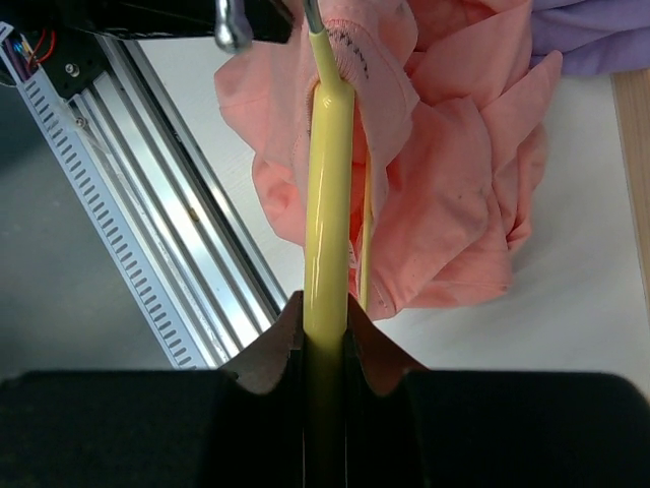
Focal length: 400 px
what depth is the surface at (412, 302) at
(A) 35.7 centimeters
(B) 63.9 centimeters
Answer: (A)
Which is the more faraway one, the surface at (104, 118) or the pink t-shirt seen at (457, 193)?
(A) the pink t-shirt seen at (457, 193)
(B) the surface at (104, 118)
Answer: (B)
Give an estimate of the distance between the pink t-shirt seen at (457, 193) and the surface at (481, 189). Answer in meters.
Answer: 0.020 meters.
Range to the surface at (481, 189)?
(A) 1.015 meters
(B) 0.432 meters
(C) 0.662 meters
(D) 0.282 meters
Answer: (D)
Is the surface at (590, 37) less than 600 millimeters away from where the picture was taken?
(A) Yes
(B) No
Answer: (A)
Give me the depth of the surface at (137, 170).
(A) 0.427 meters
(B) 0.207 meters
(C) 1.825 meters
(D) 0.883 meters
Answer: (A)
